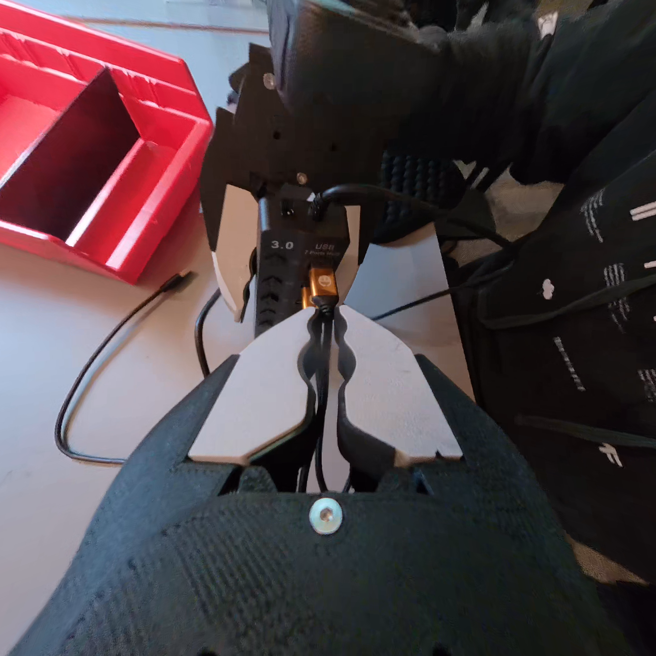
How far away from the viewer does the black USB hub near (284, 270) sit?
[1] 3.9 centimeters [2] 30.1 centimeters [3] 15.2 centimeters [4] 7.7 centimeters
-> 3
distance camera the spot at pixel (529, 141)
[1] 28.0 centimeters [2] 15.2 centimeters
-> 1
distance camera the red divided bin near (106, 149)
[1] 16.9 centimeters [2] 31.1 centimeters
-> 2
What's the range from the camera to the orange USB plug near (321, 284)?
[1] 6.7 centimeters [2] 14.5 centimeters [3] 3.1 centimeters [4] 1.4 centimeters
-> 2
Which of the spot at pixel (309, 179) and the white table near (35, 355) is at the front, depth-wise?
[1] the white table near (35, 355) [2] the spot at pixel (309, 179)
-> 2
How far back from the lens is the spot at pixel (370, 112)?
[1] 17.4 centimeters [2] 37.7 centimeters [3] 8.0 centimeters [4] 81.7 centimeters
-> 3
